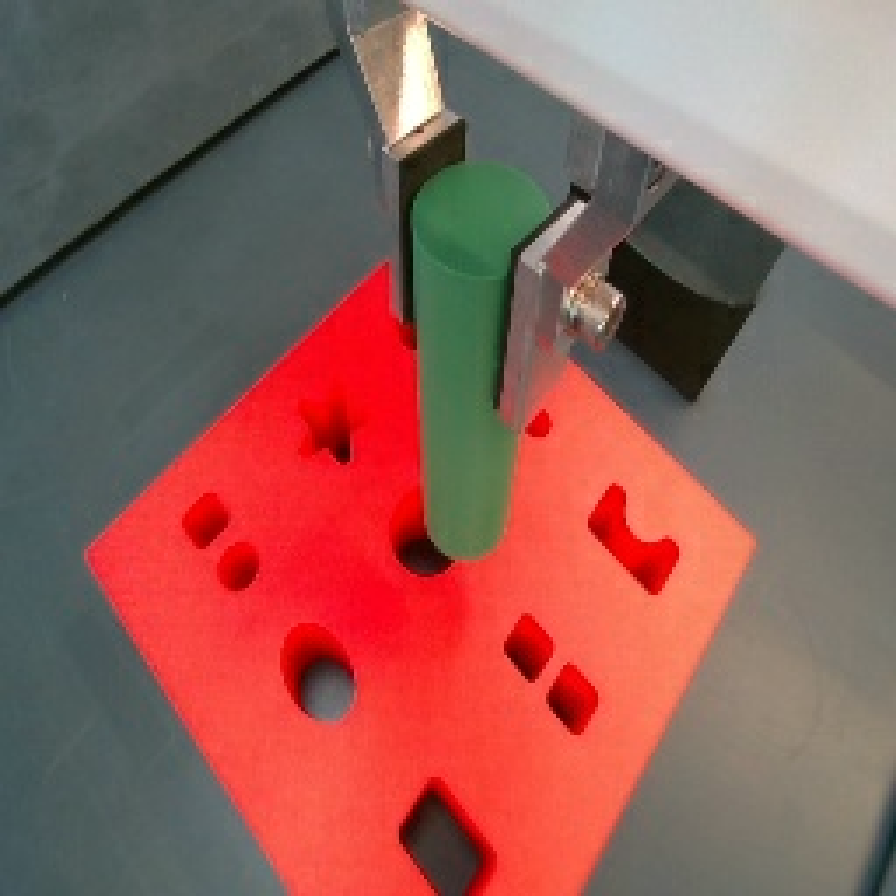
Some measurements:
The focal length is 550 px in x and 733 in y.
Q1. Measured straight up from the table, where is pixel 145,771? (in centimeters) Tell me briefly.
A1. Its height is 0.0 cm.

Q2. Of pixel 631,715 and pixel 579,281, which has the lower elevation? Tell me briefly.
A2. Pixel 631,715 is lower.

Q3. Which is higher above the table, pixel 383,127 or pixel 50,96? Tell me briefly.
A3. Pixel 383,127 is higher.

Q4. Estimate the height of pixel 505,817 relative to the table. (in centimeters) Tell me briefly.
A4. It's 4.9 cm up.

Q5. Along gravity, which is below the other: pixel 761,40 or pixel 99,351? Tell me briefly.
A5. Pixel 99,351 is lower.

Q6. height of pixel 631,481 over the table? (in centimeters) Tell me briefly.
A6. It's 5.0 cm up.

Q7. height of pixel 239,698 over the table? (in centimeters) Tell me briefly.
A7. It's 4.9 cm up.

